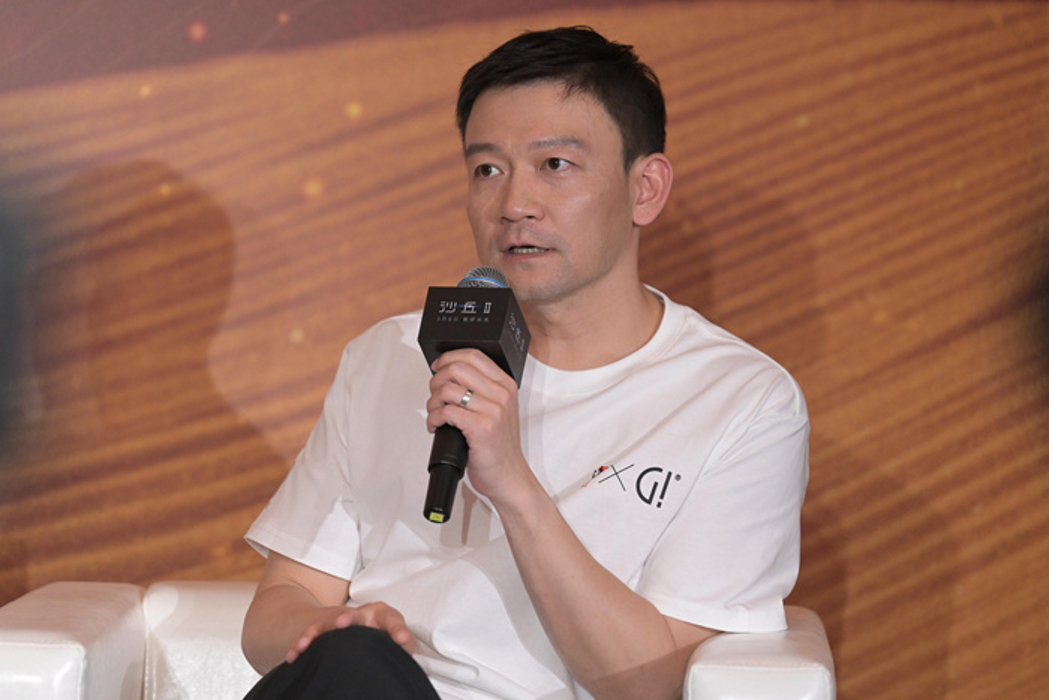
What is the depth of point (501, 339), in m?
4.593
